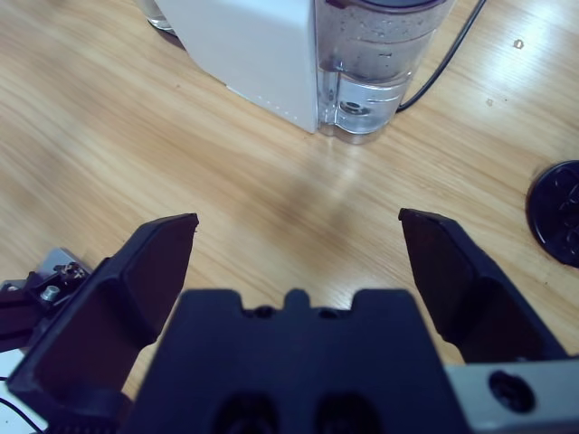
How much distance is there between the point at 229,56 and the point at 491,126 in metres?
0.282

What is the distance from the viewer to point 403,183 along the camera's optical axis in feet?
0.952

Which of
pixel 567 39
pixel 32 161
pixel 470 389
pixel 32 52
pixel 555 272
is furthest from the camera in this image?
pixel 32 52

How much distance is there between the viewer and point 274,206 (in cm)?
30.1

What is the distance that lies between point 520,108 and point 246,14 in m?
0.297

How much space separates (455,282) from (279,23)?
189 mm

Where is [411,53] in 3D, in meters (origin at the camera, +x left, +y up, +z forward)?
(-0.073, 0.112, 0.170)

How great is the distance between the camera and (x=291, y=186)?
30.2cm

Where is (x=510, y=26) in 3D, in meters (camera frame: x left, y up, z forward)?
(-0.249, 0.235, 0.300)

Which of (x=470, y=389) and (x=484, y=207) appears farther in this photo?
(x=484, y=207)

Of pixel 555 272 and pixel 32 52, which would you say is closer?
pixel 555 272

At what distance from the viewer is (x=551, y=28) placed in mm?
294

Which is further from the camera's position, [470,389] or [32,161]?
[32,161]

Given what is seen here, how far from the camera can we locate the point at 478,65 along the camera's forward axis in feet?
0.978

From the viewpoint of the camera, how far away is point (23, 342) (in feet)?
0.821

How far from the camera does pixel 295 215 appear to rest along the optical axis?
0.977 feet

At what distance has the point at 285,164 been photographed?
307 millimetres

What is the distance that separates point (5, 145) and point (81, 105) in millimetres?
127

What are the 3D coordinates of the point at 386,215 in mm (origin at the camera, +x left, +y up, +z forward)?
(-96, 14, 287)

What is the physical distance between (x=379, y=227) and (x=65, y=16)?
53.3cm

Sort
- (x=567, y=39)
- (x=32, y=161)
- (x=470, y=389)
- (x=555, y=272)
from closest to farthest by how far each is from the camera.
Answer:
(x=470, y=389) → (x=555, y=272) → (x=567, y=39) → (x=32, y=161)

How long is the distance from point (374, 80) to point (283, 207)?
152 millimetres

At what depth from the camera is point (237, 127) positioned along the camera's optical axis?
0.319 metres
